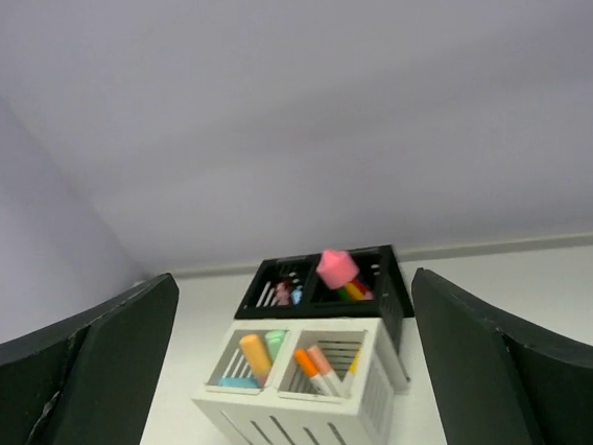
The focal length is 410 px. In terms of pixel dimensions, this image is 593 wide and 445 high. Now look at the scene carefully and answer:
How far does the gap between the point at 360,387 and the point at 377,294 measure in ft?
0.354

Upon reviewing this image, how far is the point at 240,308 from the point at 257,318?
33 millimetres

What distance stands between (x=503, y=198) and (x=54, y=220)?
2.709ft

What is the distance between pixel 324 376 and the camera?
16.03 inches

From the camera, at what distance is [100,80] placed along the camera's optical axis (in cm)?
69.1

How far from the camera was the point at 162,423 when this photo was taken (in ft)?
1.916

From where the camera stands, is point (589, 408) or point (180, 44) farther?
point (180, 44)

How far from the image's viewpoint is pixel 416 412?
17.63 inches

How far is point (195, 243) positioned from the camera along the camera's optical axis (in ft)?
2.887

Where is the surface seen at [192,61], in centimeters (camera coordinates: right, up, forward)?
(-15.2, 23.7, 61.1)

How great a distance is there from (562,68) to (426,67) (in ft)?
0.491

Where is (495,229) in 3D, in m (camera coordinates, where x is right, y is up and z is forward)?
(0.301, -0.010, 0.613)

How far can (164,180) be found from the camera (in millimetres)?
791

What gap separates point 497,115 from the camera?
1.681 feet

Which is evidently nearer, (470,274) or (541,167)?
(541,167)

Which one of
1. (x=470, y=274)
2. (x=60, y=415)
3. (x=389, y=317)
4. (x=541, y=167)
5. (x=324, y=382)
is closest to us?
(x=60, y=415)

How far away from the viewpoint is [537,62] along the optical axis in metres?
0.461

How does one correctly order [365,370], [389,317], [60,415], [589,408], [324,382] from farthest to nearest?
[389,317] → [324,382] → [365,370] → [60,415] → [589,408]

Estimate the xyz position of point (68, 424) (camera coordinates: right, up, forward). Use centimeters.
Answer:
(-4.6, -4.1, 8.4)

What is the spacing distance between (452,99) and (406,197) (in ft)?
0.546

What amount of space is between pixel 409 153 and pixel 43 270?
0.715 m

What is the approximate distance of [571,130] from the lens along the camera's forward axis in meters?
0.492
